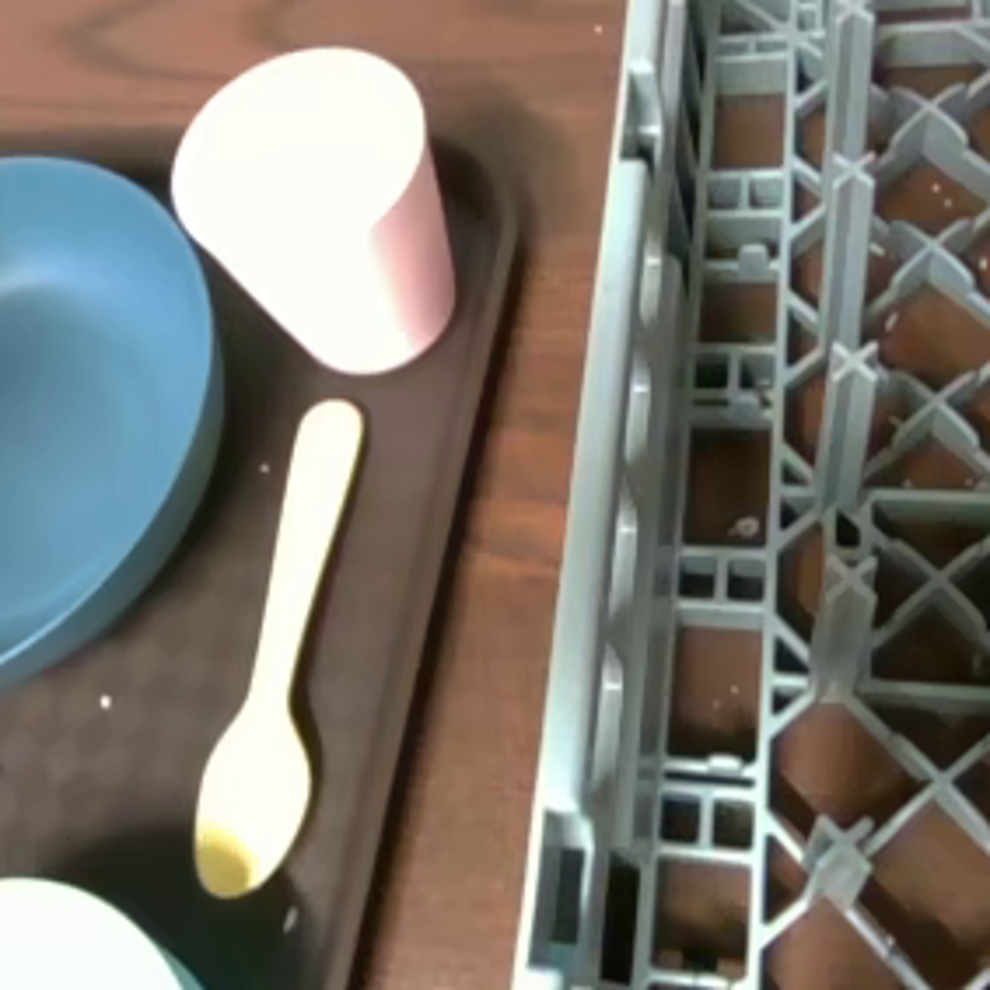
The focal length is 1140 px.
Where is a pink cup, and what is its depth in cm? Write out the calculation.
Position in the image: (306, 197)
Opposite edges: (280, 59), (340, 368)
Apparent size = √((340 - 280)² + (368 - 59)²) = 315 px
True size ≈ 9.7 cm
Distance = focal length · true size / apparent size = 1140 · 9.7 / 315 = 35.1 cm
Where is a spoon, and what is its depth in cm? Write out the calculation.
Position in the image: (253, 806)
Opposite edges: (226, 898), (359, 412)
Apparent size = √((359 - 226)² + (898 - 412)²) = 504 px
True size ≈ 15.7 cm
Distance = focal length · true size / apparent size = 1140 · 15.7 / 504 = 35.5 cm
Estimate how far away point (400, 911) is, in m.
0.316
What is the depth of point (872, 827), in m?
0.291
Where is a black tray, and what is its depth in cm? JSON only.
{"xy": [82, 816], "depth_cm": 34.8}
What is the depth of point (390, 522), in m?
0.366
